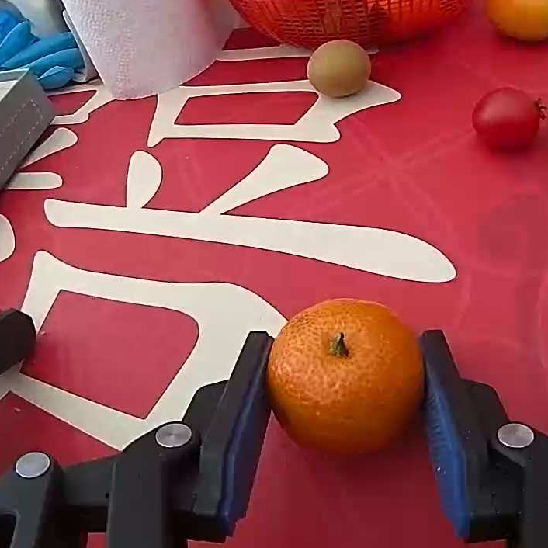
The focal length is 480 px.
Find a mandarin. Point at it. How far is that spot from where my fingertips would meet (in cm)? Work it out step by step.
Where the fingertips would meet: at (349, 354), depth ≈ 12.9 cm
Mandarin: at (345, 375), depth ≈ 9.3 cm
Ahead = object depth - fingertip depth = 9.3 - 12.9 = -3.6 cm
Right of the fingertips ≈ -0.1 cm
Down from the fingertips ≈ -0.6 cm
Distance = √(ahead² + right² + down²) = √((-3.6)² + (-0.1)² + (-0.6)²) = 3.7 cm
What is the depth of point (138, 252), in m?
0.168
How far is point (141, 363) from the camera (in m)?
0.139
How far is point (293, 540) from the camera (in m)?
0.101
